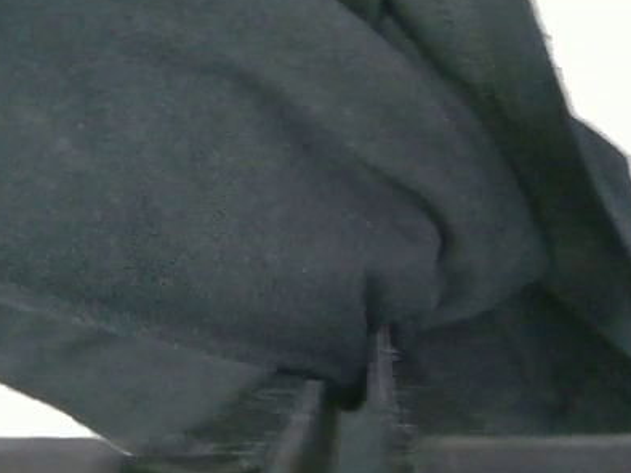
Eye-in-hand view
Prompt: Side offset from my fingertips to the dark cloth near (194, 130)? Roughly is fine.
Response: Left 0.03 m.

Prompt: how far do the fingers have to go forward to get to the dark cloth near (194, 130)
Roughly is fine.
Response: ~0.02 m.

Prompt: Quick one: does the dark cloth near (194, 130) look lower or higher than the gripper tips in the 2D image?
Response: Higher.

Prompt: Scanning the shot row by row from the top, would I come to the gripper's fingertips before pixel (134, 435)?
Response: Yes.

